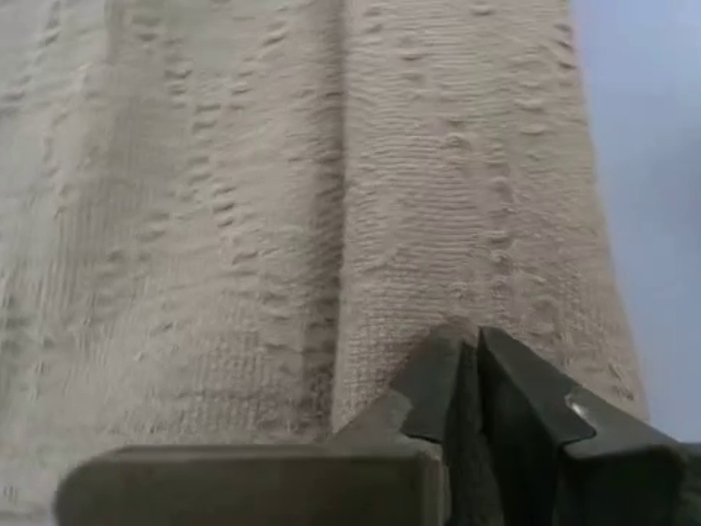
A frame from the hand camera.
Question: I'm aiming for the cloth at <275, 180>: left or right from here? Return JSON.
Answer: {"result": "left"}

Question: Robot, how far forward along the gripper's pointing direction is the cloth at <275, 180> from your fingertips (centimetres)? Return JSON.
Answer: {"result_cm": 3.3}

